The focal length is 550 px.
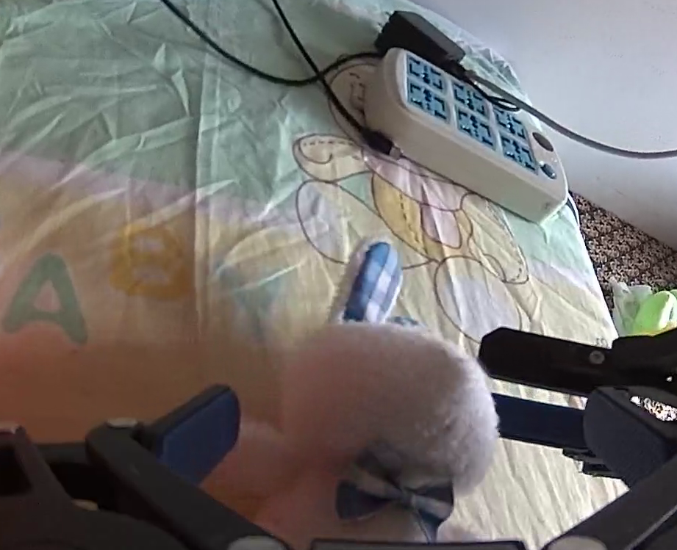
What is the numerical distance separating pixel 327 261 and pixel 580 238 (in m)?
0.274

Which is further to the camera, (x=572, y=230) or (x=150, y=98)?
(x=572, y=230)

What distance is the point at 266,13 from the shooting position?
0.400 meters

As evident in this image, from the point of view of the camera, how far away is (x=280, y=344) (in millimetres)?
243

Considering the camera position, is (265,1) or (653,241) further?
(653,241)

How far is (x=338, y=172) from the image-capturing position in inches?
13.08

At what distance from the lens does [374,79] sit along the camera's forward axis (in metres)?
0.383

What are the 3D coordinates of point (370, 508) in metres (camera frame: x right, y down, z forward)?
(0.006, 0.056, 0.122)

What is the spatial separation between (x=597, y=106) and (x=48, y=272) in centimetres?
71.1

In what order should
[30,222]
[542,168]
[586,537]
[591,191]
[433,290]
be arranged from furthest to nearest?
[591,191] > [542,168] > [433,290] > [30,222] > [586,537]

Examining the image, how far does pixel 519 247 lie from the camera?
387 millimetres

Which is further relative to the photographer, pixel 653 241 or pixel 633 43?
pixel 653 241

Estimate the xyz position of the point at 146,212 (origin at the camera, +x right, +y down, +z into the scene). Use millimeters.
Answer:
(-91, -28, 245)

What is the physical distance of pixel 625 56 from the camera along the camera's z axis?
60.8 cm

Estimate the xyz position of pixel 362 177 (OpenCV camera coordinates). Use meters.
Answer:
(0.014, -0.062, 0.341)

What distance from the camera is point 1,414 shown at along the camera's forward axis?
16.3 centimetres

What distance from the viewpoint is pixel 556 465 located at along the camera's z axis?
27.8 cm

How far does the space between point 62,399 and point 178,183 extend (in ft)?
0.414

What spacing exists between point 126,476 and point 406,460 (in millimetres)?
66

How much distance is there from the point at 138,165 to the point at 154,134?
26 mm

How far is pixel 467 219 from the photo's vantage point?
1.222 ft

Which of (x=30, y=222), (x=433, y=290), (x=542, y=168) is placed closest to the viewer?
(x=30, y=222)

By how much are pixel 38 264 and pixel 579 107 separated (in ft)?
2.283
